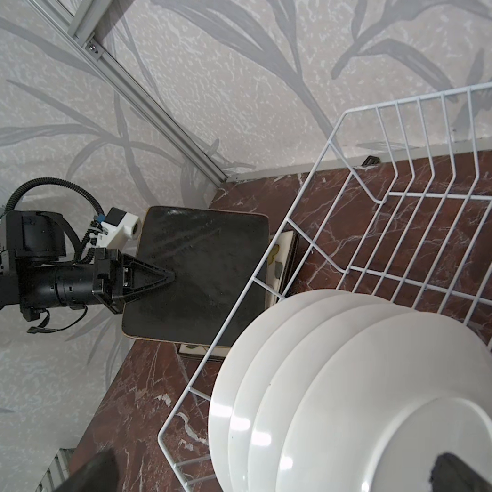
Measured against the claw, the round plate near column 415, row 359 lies right.
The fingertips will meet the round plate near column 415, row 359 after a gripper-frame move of 8.9 centimetres right, 3.6 centimetres down and 8.9 centimetres forward.
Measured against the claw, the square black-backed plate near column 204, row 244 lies left.
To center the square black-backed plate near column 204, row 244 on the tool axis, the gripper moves 9.5 centimetres left and 8.1 centimetres down.
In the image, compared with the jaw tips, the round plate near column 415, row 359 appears higher.
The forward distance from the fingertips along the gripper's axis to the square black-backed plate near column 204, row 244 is 40.3 centimetres.
